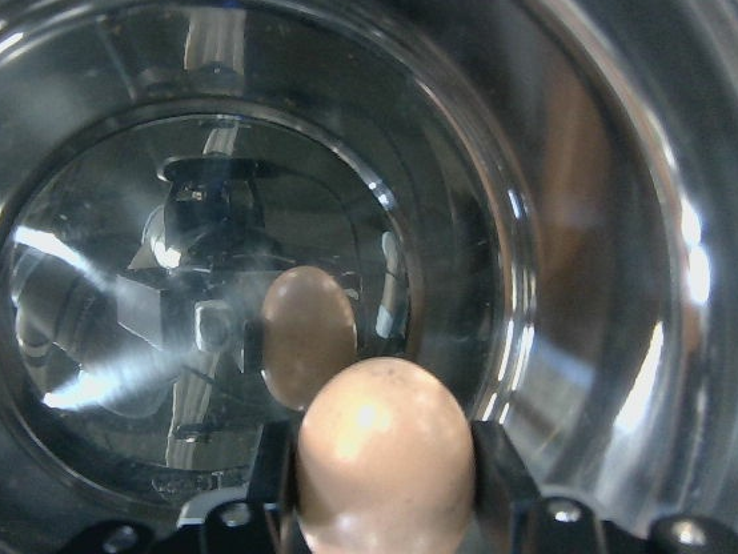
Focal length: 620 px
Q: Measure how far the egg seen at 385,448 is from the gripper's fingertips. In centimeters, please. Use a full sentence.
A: Measured from the fingertips, the egg seen at 385,448 is 3.3 cm away.
